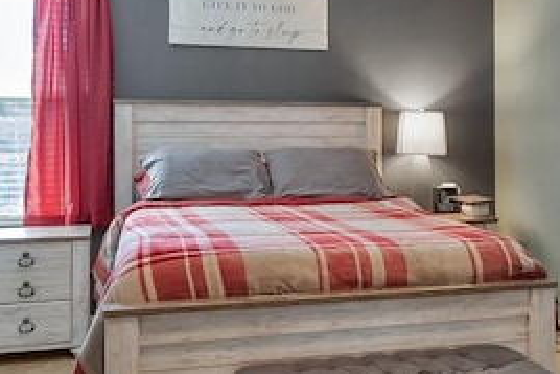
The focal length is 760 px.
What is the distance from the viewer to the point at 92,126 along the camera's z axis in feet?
14.7

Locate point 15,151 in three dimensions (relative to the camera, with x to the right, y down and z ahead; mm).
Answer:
(-1493, -213, 4517)

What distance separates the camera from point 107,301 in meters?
2.50

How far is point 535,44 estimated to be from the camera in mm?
4468

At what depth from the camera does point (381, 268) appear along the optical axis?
2.67 m

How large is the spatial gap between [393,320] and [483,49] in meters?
2.88

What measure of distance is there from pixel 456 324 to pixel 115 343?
1174 millimetres

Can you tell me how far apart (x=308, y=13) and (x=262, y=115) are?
0.73 meters

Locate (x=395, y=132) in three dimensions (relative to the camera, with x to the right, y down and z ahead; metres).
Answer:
(0.77, -0.36, 4.94)

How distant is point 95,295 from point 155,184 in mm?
801

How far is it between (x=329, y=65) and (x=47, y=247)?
1999mm

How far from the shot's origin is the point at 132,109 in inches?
176

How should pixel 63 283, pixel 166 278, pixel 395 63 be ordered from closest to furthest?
1. pixel 166 278
2. pixel 63 283
3. pixel 395 63

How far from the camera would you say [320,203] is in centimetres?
409

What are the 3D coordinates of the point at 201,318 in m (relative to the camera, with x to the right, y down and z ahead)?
(-0.24, 0.42, 2.52)

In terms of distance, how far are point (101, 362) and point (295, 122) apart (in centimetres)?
244

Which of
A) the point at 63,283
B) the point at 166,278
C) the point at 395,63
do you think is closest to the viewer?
the point at 166,278

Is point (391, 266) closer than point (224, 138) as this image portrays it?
Yes

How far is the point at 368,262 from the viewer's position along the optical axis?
105 inches

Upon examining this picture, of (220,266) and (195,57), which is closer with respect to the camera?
(220,266)

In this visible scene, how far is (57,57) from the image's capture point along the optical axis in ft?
14.6

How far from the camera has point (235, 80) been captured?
4.72m

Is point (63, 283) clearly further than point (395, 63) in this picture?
No
